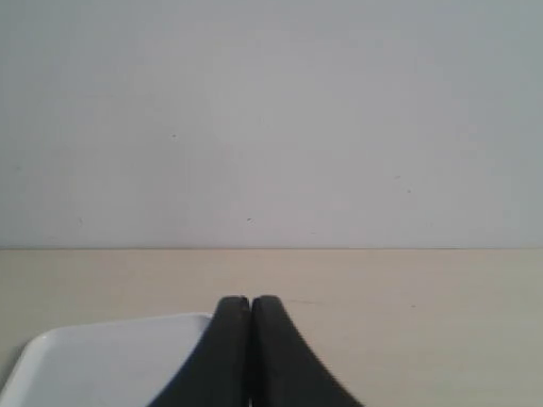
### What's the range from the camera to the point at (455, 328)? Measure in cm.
~55.1 cm.

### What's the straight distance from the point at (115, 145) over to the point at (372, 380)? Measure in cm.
~43.6 cm.

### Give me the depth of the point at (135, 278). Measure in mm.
~672 mm.

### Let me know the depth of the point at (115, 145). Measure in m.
~0.693 m.

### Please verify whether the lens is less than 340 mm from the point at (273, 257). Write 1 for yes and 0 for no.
0

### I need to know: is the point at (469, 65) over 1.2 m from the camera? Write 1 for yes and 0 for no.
0

